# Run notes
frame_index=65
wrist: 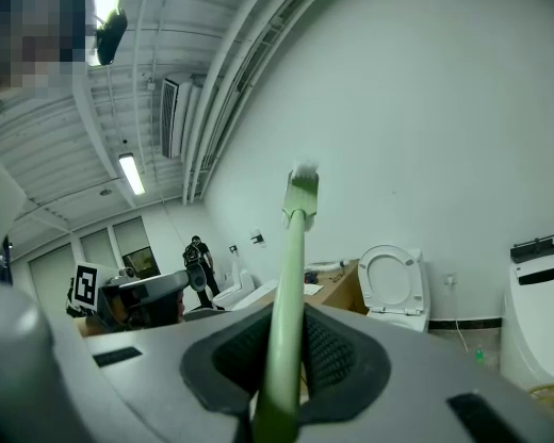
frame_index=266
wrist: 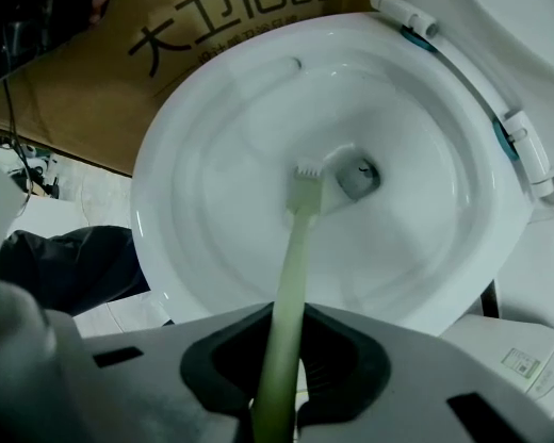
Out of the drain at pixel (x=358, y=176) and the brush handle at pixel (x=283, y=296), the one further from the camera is the drain.
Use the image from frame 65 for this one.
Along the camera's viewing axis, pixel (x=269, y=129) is 5 ft out.
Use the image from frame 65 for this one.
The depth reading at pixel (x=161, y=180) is 9 ft.
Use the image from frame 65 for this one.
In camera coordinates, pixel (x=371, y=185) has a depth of 3 ft.
